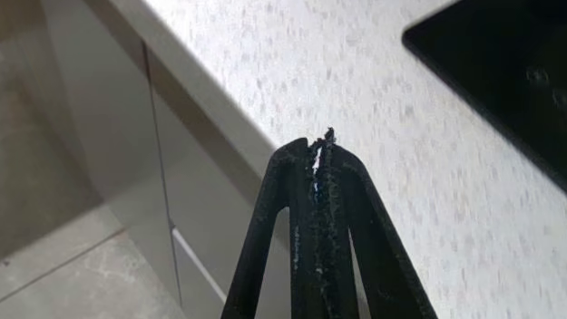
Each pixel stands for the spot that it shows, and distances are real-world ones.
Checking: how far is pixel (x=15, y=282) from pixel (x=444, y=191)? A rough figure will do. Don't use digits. One hundred one centimetres.
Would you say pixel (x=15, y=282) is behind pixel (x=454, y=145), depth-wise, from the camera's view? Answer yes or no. Yes.
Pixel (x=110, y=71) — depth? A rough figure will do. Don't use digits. Fifty-seven centimetres.
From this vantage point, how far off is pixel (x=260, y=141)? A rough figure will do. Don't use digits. Thirty centimetres.
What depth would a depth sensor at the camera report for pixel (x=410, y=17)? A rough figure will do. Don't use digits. Thirty-five centimetres.
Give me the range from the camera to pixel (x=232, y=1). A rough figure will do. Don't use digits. Thirty-four centimetres.
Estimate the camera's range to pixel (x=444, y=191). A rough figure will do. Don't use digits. Twenty-nine centimetres.
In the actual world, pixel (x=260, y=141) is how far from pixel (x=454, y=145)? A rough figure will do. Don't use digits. Ten centimetres.
